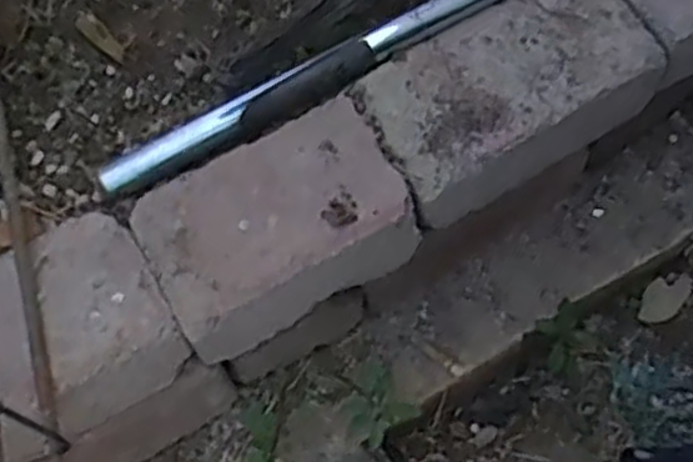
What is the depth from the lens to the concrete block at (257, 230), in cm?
60.3
